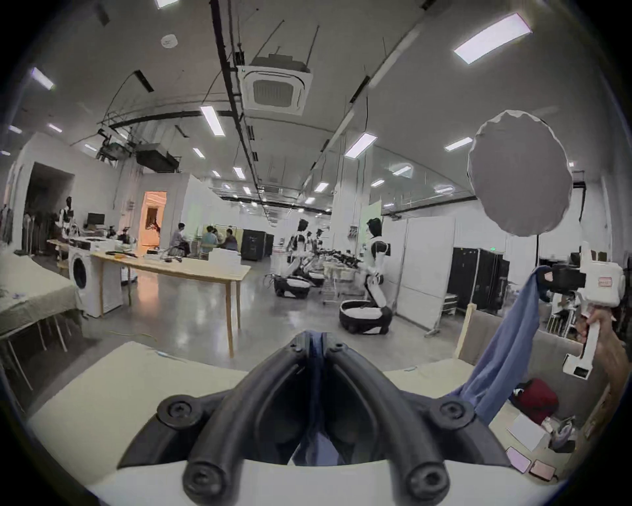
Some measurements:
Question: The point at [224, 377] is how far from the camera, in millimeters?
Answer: 635 millimeters.

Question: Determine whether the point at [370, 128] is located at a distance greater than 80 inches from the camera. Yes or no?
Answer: Yes.

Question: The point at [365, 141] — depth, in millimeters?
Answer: 3398 millimeters.

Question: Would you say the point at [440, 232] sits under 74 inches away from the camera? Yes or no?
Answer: No.

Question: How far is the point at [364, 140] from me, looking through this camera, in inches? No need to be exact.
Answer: 133 inches.

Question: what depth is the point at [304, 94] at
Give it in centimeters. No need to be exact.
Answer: 210 centimeters.

